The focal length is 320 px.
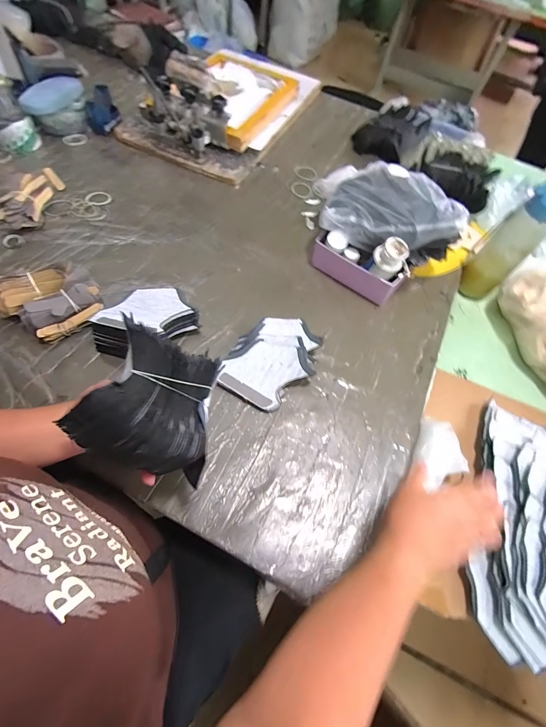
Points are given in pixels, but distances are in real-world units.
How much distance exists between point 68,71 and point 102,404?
0.884m

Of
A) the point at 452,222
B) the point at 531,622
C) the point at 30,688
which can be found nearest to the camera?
the point at 30,688

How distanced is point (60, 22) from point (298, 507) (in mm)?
1590

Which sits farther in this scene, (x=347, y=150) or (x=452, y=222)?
(x=347, y=150)

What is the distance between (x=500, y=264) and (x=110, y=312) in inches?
27.61

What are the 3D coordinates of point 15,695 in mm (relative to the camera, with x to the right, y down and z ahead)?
(-135, 174, 167)

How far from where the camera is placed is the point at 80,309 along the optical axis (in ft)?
1.671

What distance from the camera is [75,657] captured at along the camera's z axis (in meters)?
0.199

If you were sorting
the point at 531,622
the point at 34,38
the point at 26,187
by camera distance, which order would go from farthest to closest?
the point at 34,38
the point at 26,187
the point at 531,622

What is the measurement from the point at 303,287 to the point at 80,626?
0.554 m

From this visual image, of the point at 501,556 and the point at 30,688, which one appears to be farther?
the point at 501,556

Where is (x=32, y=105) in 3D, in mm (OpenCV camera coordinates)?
(-525, -563, 696)

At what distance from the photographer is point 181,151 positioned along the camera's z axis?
767mm

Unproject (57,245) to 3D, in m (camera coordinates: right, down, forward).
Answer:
(-0.405, -0.222, 0.600)

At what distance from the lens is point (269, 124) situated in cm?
83.2

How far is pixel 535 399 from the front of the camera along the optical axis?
59.6 cm

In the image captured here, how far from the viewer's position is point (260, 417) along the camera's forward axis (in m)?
0.477

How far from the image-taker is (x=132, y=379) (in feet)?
0.974

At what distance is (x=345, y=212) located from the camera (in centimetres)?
57.2

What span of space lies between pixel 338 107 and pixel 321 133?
0.623 ft

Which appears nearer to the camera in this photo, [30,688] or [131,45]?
[30,688]

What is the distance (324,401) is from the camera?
0.501 meters

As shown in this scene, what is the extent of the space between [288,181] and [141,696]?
34.84 inches
